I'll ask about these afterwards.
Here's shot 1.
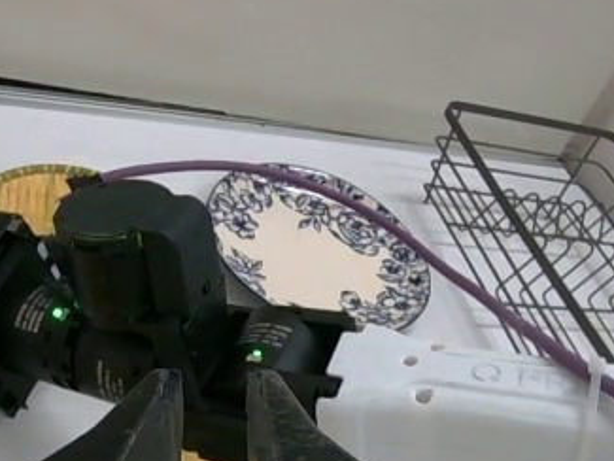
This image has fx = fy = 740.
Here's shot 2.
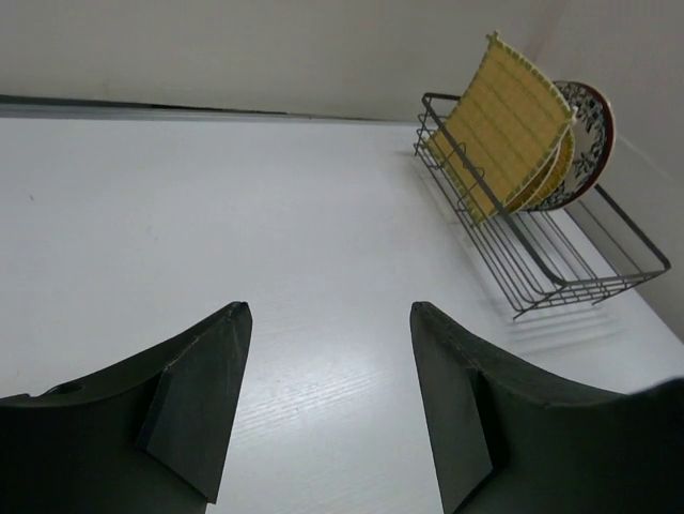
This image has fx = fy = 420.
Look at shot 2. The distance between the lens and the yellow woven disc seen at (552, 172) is 640 mm.
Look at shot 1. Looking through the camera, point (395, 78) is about 882 mm away.
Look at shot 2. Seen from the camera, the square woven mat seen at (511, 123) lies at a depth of 610 mm.
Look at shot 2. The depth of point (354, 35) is 691 mm.
